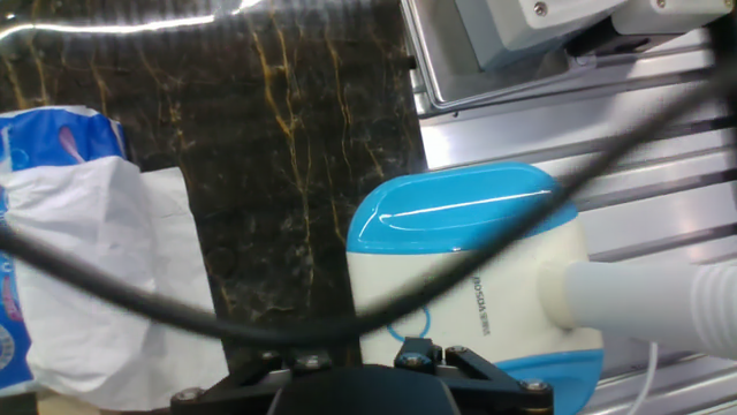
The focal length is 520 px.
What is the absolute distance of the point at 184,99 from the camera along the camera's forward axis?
33.3 centimetres

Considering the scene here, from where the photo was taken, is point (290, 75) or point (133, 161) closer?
point (133, 161)

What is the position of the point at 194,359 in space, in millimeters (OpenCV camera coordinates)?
(-108, 94, 315)

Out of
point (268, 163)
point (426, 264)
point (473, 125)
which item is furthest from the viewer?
point (473, 125)

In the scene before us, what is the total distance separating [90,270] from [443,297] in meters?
0.195

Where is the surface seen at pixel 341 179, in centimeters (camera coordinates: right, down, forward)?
(-2.1, -1.6, 34.6)

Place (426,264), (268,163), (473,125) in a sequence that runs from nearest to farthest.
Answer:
(426,264) < (268,163) < (473,125)

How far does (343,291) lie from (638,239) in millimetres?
218

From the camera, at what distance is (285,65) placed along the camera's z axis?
34.6cm

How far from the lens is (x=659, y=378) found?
1.221ft

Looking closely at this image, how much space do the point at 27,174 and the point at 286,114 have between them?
0.487 feet

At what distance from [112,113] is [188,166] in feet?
0.183

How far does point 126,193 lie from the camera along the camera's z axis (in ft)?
0.937

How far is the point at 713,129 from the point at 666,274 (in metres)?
0.230

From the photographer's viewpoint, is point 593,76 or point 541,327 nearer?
point 541,327

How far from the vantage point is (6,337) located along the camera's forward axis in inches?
10.26

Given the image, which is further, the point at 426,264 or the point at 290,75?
the point at 290,75

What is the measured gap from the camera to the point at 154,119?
329 mm

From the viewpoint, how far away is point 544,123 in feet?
1.229

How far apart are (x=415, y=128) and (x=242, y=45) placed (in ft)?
0.416

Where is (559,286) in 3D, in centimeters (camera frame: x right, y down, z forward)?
(11.1, 5.0, 30.9)

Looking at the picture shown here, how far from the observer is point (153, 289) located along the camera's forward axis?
0.291 metres

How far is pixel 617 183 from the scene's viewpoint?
0.381m
